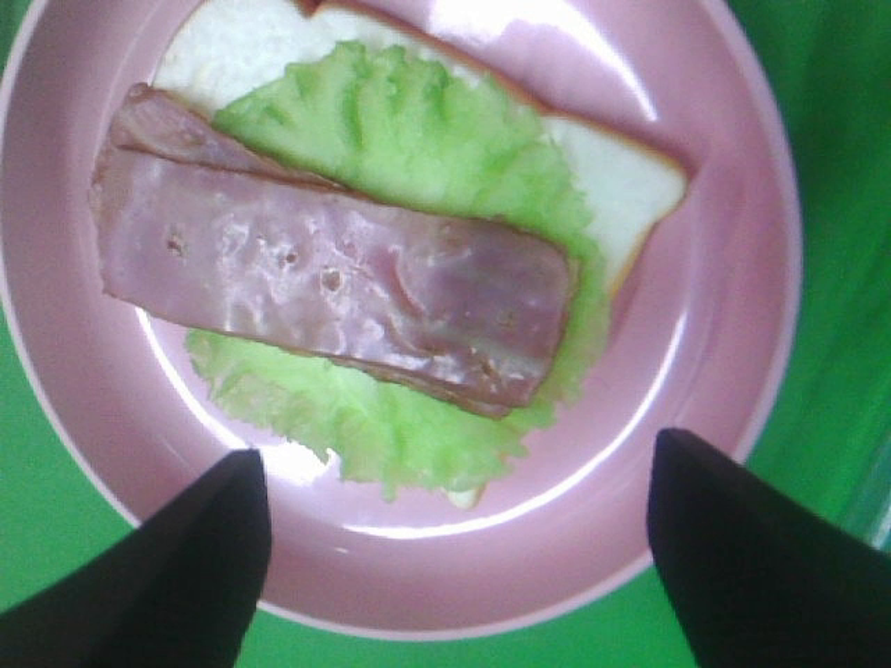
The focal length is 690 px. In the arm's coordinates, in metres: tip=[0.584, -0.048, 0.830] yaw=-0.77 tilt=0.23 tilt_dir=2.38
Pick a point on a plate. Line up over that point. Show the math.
Plate: at (415, 567)
Where the gripper would land: (494, 350)
Error right in the picture ≈ -0.023 m
Error up in the picture ≈ -0.080 m
Picture right, in the arm's axes = (cos(yaw), sin(yaw)) = (cos(-0.77), sin(-0.77)) = (0.718, -0.696)
Picture up, in the arm's axes = (-sin(yaw), cos(yaw)) = (0.696, 0.718)
Move = error right · picture right + error up · picture up = -0.023 · (0.718, -0.696) + (-0.080) · (0.696, 0.718) = (-0.072, -0.041) m
Goal = tip + move = (0.584, -0.048) + (-0.072, -0.041) = (0.512, -0.089) m
Distance to move = √((-0.072)² + (-0.041)²) = 0.083 m
Lined up before moving (within 0.02 m)? 0.083 ≥ 0.02, so no
